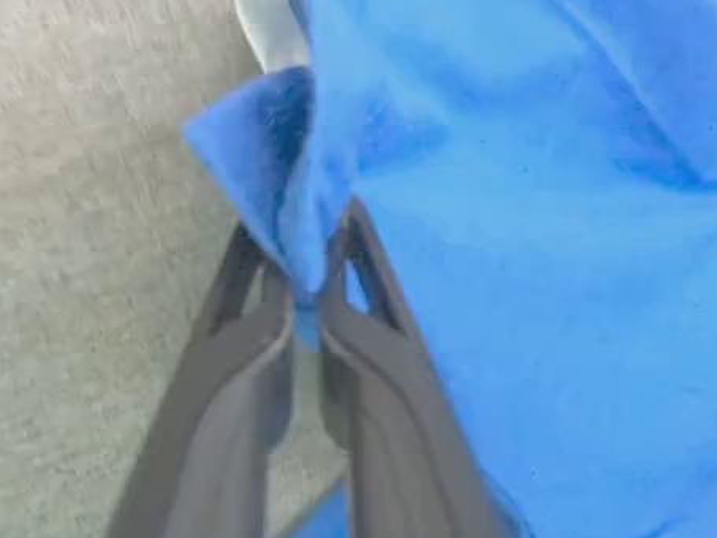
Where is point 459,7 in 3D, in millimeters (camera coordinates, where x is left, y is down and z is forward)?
(-20, -51, 148)

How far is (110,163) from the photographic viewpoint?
0.487 feet

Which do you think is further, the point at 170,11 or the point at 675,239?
the point at 675,239

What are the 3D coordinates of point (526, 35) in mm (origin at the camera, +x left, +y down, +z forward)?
(-34, -48, 157)

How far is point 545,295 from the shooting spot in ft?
0.557

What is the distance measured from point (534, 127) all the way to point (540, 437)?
6.5cm

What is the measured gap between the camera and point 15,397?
141mm

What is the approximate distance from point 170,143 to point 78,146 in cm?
1.8

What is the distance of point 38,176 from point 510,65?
0.318 feet

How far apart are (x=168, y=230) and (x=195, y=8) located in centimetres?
4.8

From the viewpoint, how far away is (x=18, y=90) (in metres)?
0.142

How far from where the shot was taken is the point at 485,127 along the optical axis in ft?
0.544

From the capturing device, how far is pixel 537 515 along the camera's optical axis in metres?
0.168

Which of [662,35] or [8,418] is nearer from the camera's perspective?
[8,418]

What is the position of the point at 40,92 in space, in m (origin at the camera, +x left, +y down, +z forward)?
(0.062, -0.034, 0.144)

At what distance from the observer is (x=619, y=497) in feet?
0.572

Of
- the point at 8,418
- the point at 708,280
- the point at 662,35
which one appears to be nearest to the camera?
the point at 8,418

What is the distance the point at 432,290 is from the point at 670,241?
0.061 meters

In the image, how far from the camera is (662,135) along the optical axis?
180mm

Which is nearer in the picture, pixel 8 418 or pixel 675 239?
pixel 8 418

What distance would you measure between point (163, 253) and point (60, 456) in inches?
1.65

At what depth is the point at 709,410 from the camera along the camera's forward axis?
0.184m

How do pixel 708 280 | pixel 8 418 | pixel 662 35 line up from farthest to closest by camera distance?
1. pixel 708 280
2. pixel 662 35
3. pixel 8 418
